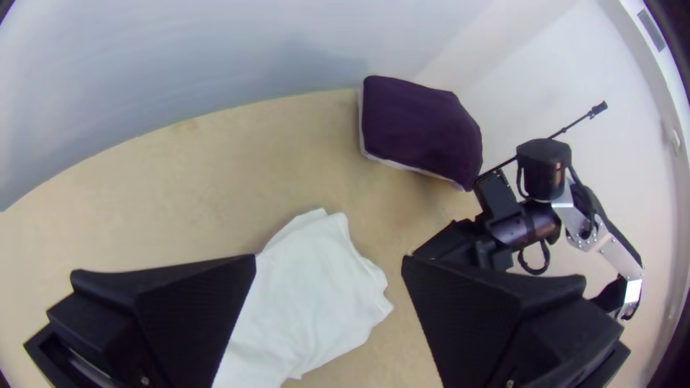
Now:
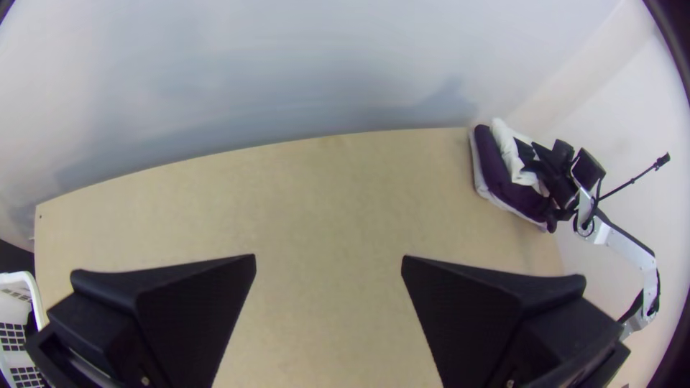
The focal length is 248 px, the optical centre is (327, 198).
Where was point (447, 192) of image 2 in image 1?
[325, 159]
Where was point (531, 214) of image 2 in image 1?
[439, 171]
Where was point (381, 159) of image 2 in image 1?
[241, 135]
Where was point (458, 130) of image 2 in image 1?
[340, 91]
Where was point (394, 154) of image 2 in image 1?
[258, 128]
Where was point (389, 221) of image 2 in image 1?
[252, 202]
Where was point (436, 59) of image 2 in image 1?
[309, 21]
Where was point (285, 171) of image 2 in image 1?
[139, 167]
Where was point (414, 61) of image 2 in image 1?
[282, 26]
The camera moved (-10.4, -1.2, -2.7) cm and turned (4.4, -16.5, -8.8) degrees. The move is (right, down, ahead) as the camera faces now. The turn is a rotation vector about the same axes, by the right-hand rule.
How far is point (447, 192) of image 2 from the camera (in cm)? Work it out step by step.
Same point in image 1: (325, 159)
Lens distortion: too large to triangulate
Depth by eye ≈ 43.1 cm
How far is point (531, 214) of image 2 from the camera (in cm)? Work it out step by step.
Same point in image 1: (439, 171)
Lens distortion: too large to triangulate
Depth by eye ≈ 40.5 cm
